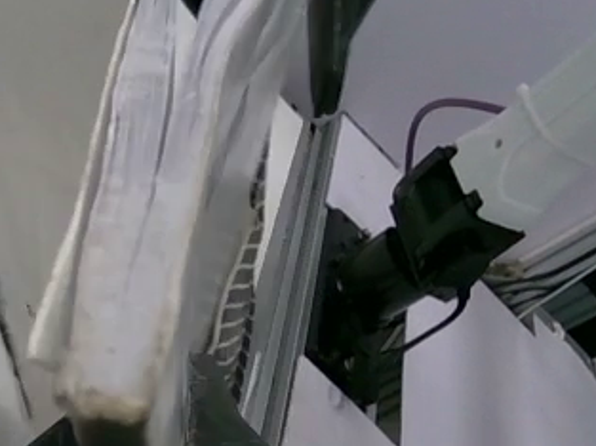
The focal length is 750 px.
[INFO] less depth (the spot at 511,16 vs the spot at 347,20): spot at 347,20
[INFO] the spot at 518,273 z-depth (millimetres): 935
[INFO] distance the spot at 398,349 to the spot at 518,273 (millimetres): 341
